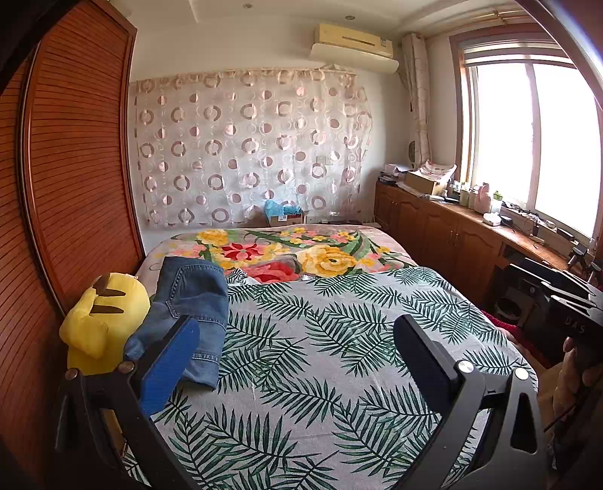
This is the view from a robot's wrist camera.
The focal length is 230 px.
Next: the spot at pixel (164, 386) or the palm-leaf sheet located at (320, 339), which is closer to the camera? the spot at pixel (164, 386)
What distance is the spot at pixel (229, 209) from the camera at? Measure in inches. 76.6 inches
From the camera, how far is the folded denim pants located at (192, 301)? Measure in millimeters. 359 millimeters
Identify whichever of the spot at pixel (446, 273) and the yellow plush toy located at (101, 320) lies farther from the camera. the spot at pixel (446, 273)
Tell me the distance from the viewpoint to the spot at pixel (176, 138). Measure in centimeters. 157.9 centimeters
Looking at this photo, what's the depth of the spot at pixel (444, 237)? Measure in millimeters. 1394 millimeters
